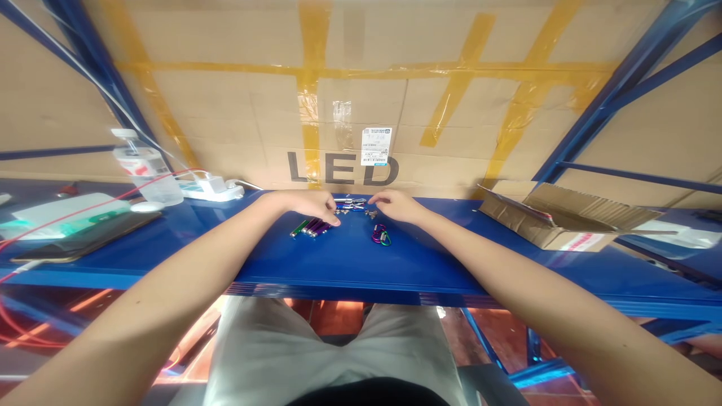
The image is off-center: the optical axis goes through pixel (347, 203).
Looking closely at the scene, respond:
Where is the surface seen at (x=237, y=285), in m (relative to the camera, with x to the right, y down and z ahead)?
(-0.273, 0.270, 0.442)

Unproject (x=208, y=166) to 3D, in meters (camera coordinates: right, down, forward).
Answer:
(-0.427, -0.150, 0.547)

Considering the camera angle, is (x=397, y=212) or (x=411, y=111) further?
(x=411, y=111)

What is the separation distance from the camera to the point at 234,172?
0.56 meters

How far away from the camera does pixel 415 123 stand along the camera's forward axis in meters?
0.44

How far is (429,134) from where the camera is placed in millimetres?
459

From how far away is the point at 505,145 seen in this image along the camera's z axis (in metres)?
0.47

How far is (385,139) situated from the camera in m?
0.47

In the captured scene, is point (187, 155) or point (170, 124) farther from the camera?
point (187, 155)

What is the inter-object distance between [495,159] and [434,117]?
0.825 feet

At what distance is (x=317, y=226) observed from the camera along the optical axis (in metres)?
0.37

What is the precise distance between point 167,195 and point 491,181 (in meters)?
0.90

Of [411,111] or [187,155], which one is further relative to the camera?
[187,155]

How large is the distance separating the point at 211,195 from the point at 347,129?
1.383ft

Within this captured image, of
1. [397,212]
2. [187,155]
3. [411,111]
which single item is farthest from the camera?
[187,155]

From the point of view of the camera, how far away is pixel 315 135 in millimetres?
481

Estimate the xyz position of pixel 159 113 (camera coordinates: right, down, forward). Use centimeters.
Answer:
(-47.1, -30.0, 44.8)

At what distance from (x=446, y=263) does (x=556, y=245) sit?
0.22 meters

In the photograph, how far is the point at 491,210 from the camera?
0.46 meters

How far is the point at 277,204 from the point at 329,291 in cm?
34.0

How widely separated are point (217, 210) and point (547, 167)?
0.95 m

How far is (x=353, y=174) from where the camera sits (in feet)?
1.80

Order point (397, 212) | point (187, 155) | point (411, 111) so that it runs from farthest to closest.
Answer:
point (187, 155) → point (411, 111) → point (397, 212)
